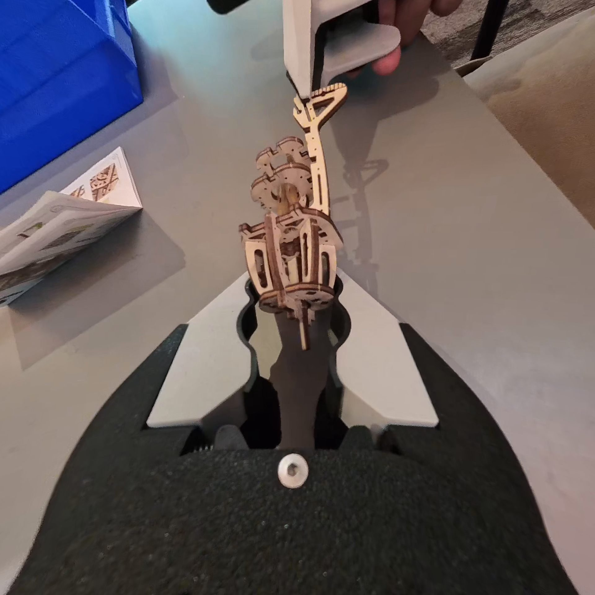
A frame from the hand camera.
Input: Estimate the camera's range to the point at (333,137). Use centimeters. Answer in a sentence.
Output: Relative to the camera, the point at (333,137) sits at a depth of 18.3 cm.
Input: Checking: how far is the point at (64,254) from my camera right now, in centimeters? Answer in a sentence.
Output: The z-distance from the camera to the point at (64,254) is 19.9 cm.
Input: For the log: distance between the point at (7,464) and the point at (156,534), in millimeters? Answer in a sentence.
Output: The distance separating the point at (7,464) and the point at (156,534) is roughly 251 mm.
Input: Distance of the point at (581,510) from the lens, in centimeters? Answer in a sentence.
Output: From the lens, the point at (581,510) is about 9.8 cm away.
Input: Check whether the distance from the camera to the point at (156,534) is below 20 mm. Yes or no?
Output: no
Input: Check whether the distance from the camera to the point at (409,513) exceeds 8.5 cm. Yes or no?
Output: no
